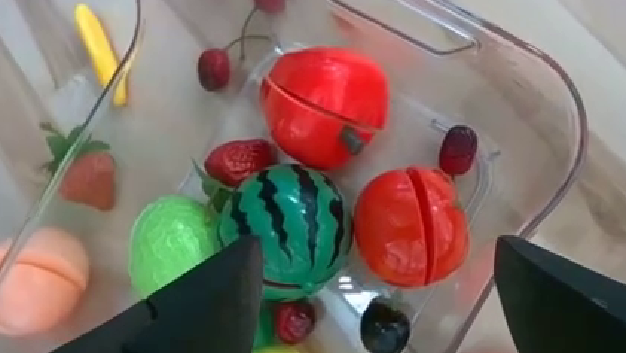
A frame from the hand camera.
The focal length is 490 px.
Input: Is the gripper's horizontal pixel coordinate smaller or larger than the lime green fruit at <171, 243>'s, when x is measured from the right edge of the camera image?
Output: smaller
Input: Suppose the picture is shown in a mirror. Does the lime green fruit at <171, 243> then appear on the left?
Output: no
Input: To move the tupperware at <549, 85> farther from the middle of the picture, which way would it have to go, left or right?
Output: right
Input: If someone who confuses left with right were asked to point at the object on the right here, which would they point at, the loose strawberry at <91, 179> or the tupperware at <549, 85>?
Output: the loose strawberry
Input: If the picture stays fixed, which way must the frame move to put the loose strawberry at <91, 179> in the centre, right or left?
Output: left
Input: When handing tools across in bottom-to-top image order, which of the striped dark green watermelon at <292, 224> or the peach-coloured fruit at <30, 279> passes over first?
Output: the peach-coloured fruit
